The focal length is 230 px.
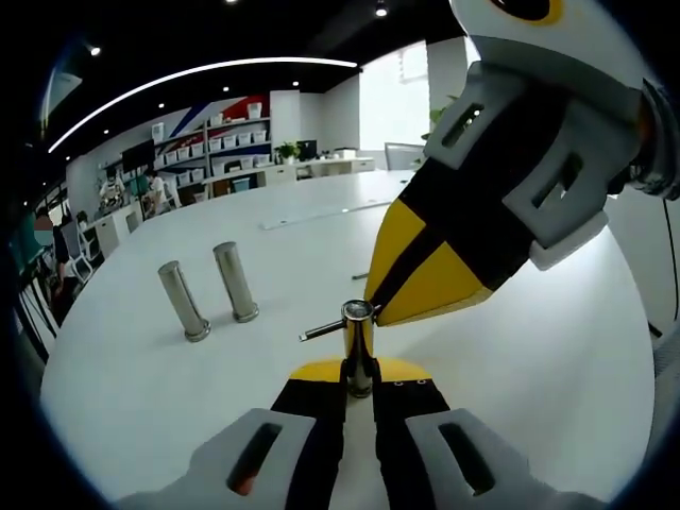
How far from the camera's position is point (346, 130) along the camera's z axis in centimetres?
438.6

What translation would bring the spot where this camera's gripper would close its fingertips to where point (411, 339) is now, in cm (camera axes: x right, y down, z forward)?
(3.8, -0.1, 3.8)

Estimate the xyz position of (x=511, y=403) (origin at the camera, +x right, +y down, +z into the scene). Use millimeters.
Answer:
(98, 89, 92)

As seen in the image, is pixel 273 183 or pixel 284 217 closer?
pixel 284 217

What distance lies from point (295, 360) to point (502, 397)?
13.9cm

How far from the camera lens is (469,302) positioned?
6.6 cm

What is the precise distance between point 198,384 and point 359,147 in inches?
187.08

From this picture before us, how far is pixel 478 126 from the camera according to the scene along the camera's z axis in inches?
2.59

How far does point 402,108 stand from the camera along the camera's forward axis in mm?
3008

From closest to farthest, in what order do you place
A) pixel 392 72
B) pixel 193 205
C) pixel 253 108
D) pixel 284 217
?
pixel 284 217, pixel 193 205, pixel 392 72, pixel 253 108

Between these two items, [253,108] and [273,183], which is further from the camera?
[253,108]

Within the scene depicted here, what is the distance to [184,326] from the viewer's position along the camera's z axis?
0.14 m

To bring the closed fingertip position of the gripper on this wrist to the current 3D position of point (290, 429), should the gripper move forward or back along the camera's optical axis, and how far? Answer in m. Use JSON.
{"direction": "back", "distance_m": 0.065}

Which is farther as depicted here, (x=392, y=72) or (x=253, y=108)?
(x=253, y=108)

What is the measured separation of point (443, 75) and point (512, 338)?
3.25 meters

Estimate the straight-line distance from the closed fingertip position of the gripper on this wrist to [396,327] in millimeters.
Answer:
58

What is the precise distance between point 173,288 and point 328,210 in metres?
0.37

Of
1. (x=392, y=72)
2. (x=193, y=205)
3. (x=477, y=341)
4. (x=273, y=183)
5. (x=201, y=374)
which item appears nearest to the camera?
(x=201, y=374)

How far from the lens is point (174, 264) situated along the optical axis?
128 mm

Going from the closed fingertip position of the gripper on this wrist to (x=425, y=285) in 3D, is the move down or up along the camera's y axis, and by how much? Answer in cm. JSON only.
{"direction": "up", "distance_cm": 5.0}

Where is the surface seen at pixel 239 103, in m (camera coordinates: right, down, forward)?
(-2.744, -3.747, 3.884)

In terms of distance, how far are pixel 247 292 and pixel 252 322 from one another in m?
0.03

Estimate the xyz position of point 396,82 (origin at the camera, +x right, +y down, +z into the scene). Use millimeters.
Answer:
(717, -3000, 2868)

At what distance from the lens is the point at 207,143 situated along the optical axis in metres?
3.59

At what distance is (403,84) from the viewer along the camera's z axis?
2777 mm

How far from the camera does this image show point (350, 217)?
424 mm

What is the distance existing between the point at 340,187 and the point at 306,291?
23.43 inches
